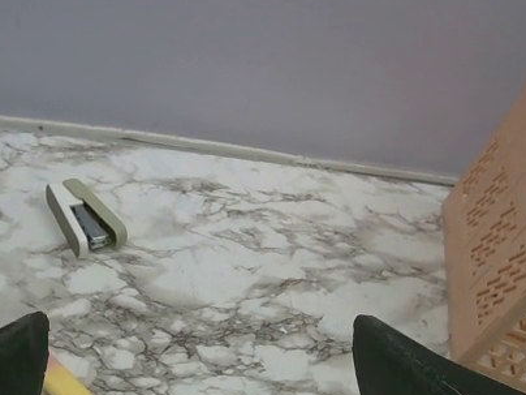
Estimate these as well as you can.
Prompt: Is the stapler located at (86, 217) on the gripper's right or left side? Answer in a sentence.
Response: The side of the gripper that the stapler located at (86, 217) is on is the left.

Prompt: The yellow highlighter located at (67, 390) closer than 0.2 metres to the fingertips?
Response: Nope.

Prompt: Ignoring left-right and up-down, how far ahead of the fingers along the gripper's axis is the stapler located at (86, 217)? (in metres) Answer in a sentence.
Response: The approach-axis offset between the TCP and the stapler located at (86, 217) is 0.307 metres.

